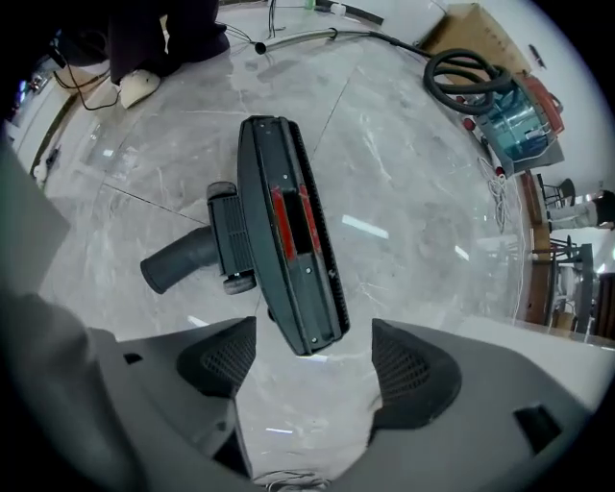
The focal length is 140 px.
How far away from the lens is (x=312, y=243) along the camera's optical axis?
0.13m

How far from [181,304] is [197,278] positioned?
0.05m

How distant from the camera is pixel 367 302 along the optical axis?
7.23 inches

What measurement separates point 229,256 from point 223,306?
84mm

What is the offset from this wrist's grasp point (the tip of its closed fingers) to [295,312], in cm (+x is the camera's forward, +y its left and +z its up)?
(1.4, 0.5, -0.5)

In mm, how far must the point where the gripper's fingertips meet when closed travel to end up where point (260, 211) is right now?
91

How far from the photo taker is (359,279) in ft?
0.60

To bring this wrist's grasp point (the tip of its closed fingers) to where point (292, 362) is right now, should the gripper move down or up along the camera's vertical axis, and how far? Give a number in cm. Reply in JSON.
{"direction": "down", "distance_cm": 10.4}

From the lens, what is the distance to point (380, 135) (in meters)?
0.21

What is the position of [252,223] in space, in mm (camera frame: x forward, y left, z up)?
(117, 48, 20)

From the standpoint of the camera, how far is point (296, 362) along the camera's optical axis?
0.540 feet

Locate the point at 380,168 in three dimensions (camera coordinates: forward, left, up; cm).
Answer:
(19.9, -11.2, 12.3)

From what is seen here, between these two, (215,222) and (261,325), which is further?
(261,325)

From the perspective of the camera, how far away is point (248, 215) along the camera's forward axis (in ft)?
0.38

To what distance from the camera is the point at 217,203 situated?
11.7 cm

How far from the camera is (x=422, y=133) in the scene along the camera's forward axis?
229mm

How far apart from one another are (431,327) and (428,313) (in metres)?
0.04

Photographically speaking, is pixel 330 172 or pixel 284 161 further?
pixel 330 172

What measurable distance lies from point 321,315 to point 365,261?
0.316ft

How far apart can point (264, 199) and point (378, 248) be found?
0.16 m

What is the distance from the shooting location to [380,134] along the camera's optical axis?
20.6cm

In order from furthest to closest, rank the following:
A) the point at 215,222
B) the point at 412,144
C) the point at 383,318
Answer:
the point at 412,144 → the point at 383,318 → the point at 215,222

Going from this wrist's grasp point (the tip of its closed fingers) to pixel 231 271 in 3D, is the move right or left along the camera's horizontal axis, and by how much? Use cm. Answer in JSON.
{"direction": "left", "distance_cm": 6.1}

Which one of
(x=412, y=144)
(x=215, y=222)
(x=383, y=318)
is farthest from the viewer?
(x=412, y=144)

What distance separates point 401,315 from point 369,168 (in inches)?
9.15

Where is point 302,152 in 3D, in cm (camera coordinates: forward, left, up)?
(14.3, 0.8, 10.4)

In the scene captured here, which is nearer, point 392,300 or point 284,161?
point 284,161
